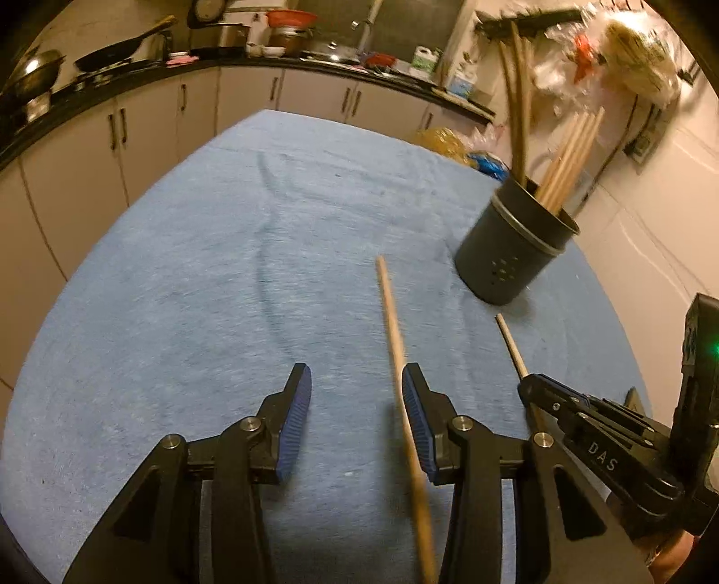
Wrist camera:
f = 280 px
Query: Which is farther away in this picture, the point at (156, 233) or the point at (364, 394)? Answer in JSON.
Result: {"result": "point at (156, 233)"}
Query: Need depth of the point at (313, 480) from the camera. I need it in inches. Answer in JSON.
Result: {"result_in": 4.3}
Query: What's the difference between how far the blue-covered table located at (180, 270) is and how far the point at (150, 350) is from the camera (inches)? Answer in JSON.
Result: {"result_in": 1.5}
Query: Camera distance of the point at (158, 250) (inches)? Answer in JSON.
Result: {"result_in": 6.4}
